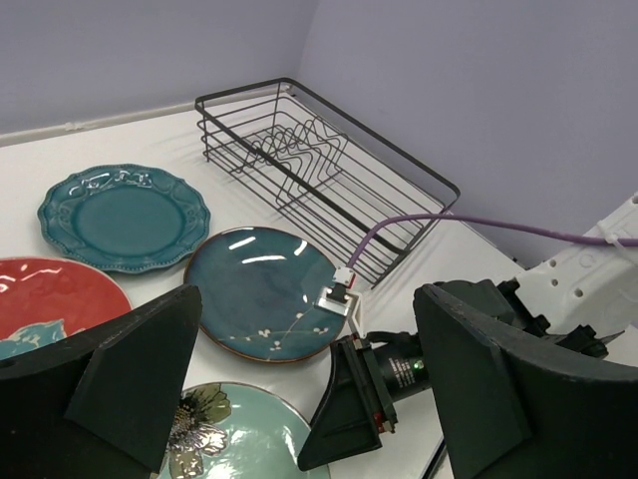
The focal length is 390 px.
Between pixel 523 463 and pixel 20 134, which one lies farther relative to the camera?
pixel 20 134

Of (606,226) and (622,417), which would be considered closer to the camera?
(622,417)

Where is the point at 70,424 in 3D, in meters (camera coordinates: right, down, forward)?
(-0.047, 0.033, 0.072)

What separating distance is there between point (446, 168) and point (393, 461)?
0.62 meters

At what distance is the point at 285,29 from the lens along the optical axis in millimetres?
871

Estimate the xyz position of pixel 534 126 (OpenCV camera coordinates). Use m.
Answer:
(0.394, -0.221, 0.716)

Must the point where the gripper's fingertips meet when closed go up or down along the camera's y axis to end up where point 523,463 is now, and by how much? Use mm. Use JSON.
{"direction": "down", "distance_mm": 25}

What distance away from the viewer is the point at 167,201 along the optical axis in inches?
22.46

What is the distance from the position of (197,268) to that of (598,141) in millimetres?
689

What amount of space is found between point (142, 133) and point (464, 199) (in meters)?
0.66

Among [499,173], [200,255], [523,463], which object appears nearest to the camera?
[523,463]

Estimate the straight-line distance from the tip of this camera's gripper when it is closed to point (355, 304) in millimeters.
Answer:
267

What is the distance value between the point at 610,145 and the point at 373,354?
594 millimetres

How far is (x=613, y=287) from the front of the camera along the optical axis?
1.090ft

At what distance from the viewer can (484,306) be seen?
0.33 m

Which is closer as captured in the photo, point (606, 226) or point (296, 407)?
point (606, 226)

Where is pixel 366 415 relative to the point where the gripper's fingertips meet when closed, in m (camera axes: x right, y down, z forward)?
(0.046, 0.138, 0.204)

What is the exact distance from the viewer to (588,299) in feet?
1.11

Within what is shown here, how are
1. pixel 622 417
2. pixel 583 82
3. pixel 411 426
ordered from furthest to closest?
1. pixel 583 82
2. pixel 411 426
3. pixel 622 417

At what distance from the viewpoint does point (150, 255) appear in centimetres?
49.2

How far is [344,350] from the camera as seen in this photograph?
36.5cm

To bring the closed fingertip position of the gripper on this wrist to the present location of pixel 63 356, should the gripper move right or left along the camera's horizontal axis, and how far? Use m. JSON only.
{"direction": "left", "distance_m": 0.046}

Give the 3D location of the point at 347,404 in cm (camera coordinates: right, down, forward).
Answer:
(2.4, 14.7, 35.9)

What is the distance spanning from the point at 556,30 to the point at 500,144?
0.20 meters

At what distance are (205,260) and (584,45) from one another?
684mm

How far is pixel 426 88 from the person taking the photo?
811 mm

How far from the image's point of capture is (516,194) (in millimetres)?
781
